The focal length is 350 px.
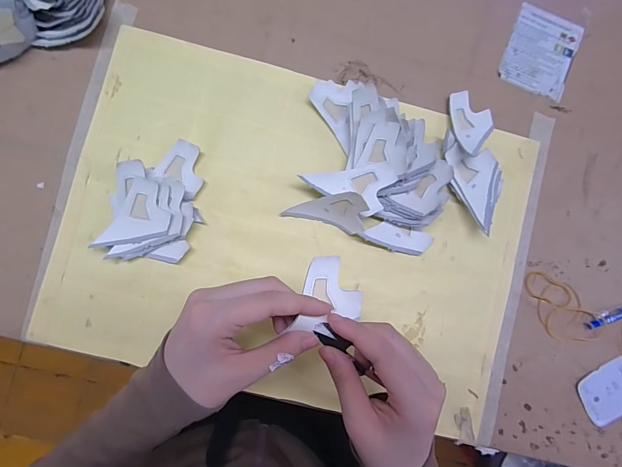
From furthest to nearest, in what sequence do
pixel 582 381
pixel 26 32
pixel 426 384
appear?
pixel 582 381, pixel 26 32, pixel 426 384

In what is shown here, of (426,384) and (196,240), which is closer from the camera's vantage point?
(426,384)

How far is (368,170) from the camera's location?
0.329 meters

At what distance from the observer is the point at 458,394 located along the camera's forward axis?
0.350 meters

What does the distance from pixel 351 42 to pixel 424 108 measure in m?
0.101

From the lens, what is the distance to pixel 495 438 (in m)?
0.350

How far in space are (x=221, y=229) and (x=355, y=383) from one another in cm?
18.8

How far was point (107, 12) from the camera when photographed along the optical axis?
33.9cm

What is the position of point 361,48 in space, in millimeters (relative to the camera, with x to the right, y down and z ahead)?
(52, -189, 357)

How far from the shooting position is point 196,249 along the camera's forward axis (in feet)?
1.111

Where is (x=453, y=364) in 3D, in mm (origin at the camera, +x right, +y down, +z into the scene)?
(143, 131, 350)

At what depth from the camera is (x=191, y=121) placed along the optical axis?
344mm

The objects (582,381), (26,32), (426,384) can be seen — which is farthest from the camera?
(582,381)

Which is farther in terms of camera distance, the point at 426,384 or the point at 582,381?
the point at 582,381

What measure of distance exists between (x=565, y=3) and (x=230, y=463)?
1.997ft

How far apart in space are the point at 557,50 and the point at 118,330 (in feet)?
1.747

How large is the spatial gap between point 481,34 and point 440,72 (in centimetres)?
6.2

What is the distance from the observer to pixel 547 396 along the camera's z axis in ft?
1.165

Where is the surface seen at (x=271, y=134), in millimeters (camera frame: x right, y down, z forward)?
(-39, -98, 347)

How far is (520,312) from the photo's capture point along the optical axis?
14.05 inches

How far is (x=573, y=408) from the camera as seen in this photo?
1.167 ft

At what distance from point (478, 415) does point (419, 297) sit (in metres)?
0.131

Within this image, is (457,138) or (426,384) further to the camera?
(457,138)
